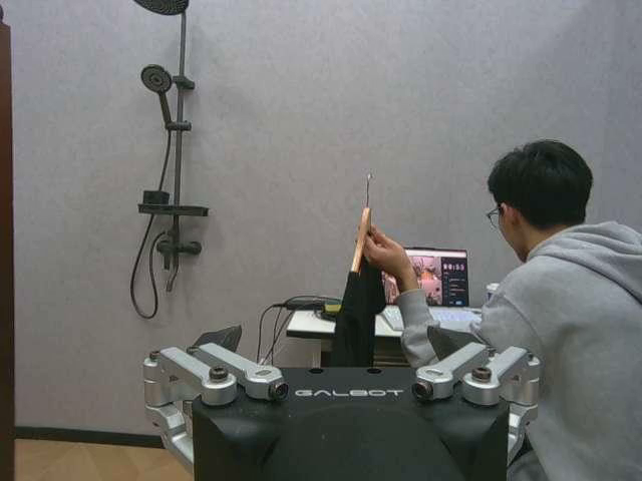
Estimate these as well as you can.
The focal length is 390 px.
What's the range from the camera to pixel (539, 43)? No need to be exact.
164 centimetres

What's the distance to pixel (533, 303) from the camera position? No need to be exact.
67 centimetres

What's the distance from my viewpoint to pixel (560, 76)? No need to be exact.
164 centimetres

Give me the range from the camera to pixel (320, 25). No need to be exact.
169 centimetres

distance camera pixel (220, 297)
No need to be exact.
177 centimetres

Pixel (36, 226) is how far from pixel (560, 76)? No need to be exact.
241 centimetres

Could you estimate how far pixel (224, 70) is from the camera? No need to be exact.
172 centimetres

